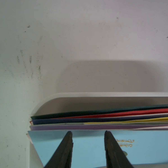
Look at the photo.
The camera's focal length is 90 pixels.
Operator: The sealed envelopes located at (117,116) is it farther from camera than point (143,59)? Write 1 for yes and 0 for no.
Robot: 0
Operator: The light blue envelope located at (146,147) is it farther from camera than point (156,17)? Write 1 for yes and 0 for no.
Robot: 0
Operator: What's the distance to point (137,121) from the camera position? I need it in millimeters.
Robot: Around 117 millimeters.
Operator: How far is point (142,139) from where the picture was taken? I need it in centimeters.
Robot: Depth: 11.6 centimeters.
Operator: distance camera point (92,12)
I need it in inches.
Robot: Point (92,12) sits about 7.6 inches away.
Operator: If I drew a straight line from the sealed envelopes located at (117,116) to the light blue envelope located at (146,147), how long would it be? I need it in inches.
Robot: Approximately 2.3 inches.
